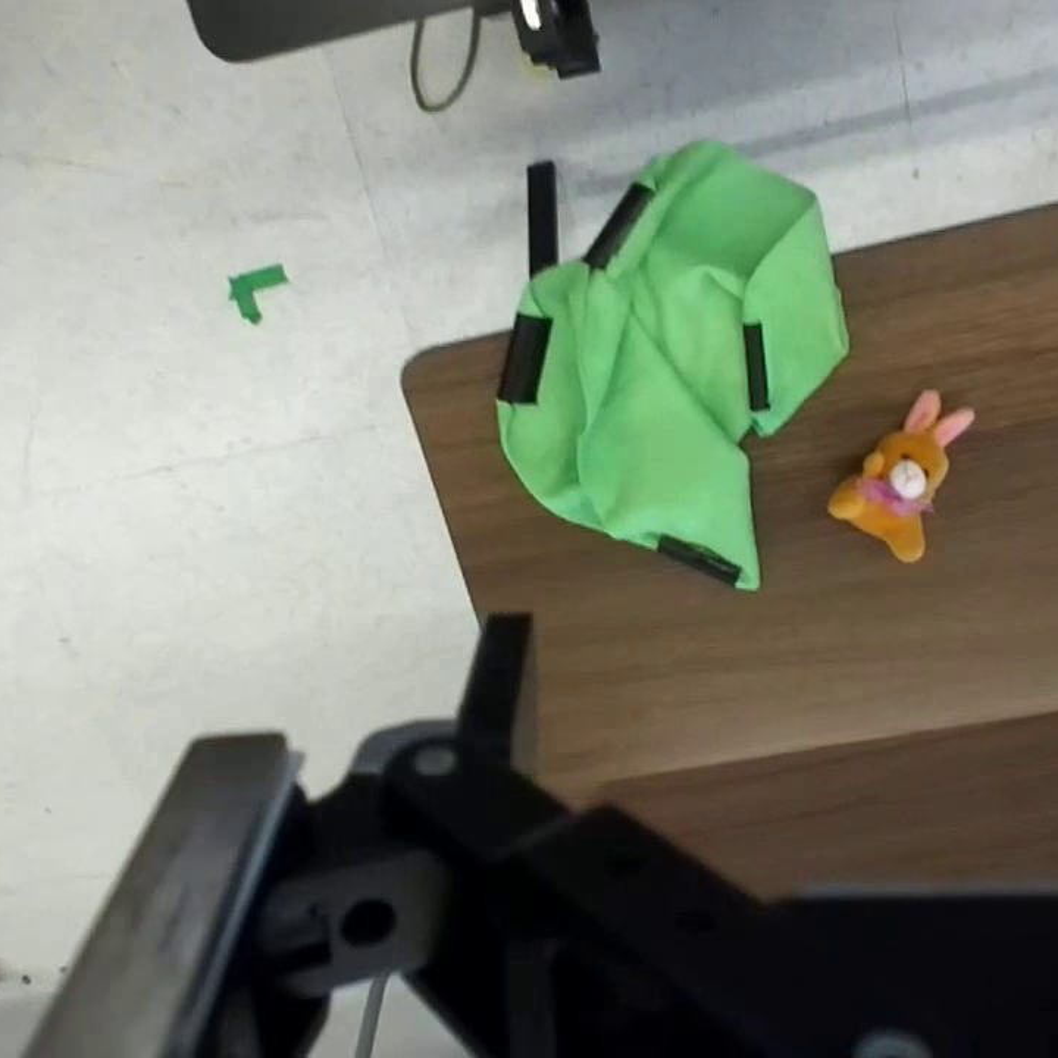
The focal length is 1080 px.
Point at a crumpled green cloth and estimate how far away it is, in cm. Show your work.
Position in the image: (673, 368)
Edges: (603, 534), (745, 159)
Size in the image = sqrt((745 - 603)^2 + (534 - 159)^2) = 401 px
Physical size ≈ 21.3 cm
Depth = focal length * physical size / size in the image = 1080 * 21.3 / 401 = 57.4 cm
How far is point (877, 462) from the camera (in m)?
0.582
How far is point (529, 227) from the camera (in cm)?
121.6
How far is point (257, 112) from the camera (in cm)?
126.8
